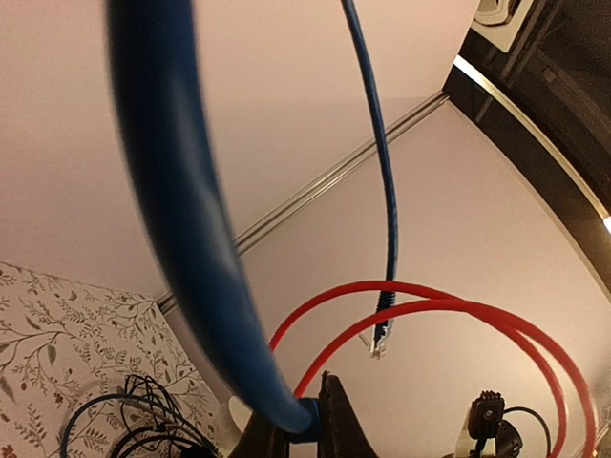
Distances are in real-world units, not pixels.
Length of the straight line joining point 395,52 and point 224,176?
Around 0.383 m.
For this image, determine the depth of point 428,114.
Maybe 0.829 m.
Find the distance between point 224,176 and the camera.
Its depth is about 0.523 m.
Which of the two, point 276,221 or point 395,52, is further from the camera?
The more distant is point 276,221.
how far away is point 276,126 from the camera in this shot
About 0.504 m from the camera.
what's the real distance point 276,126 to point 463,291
Approximately 0.558 m.
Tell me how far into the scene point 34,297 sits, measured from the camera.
It's about 0.324 m away.
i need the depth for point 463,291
Maybe 0.691 m.
